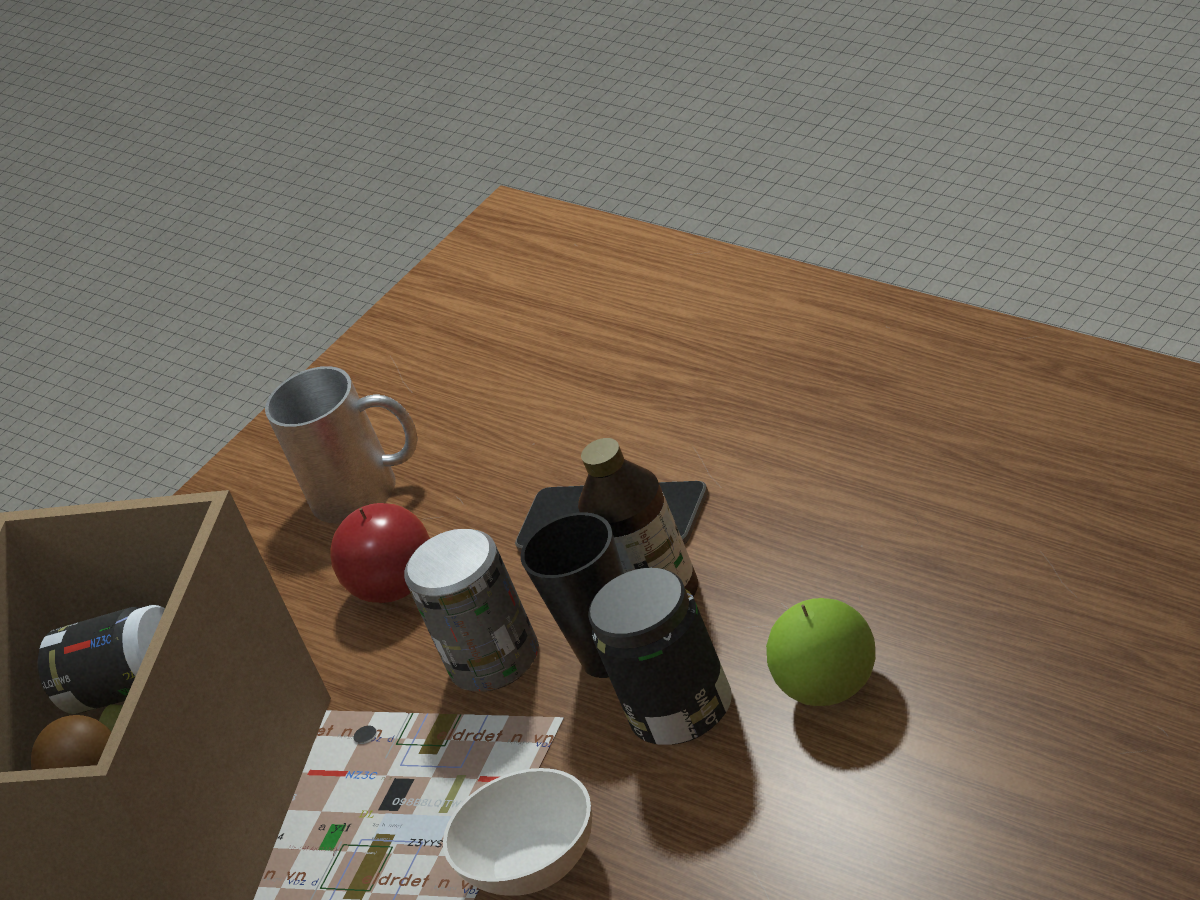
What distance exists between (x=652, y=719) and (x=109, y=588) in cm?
45.2

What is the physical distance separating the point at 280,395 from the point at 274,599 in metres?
0.287

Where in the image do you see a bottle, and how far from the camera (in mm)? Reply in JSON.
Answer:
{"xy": [634, 512], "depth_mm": 3167}

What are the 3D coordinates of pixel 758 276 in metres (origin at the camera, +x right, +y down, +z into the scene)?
(0.134, -0.146, 3.532)

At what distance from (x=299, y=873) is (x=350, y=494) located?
412 millimetres

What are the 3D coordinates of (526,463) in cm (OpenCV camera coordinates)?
(-6.0, 1.1, 343.5)

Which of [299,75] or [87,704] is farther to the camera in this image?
[299,75]

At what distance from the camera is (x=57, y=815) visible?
2977 millimetres

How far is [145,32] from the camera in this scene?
5865mm

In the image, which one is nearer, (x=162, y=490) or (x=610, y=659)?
(x=610, y=659)

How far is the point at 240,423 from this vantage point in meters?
5.058

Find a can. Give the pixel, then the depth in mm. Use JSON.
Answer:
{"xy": [471, 610], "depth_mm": 3173}

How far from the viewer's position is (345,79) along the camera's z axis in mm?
5594

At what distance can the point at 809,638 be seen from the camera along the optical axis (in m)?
3.044

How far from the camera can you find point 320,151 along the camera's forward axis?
5.475 metres

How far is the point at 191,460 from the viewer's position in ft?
16.506

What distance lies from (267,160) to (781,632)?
255.7cm

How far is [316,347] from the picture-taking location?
16.832ft

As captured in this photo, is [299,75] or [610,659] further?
[299,75]
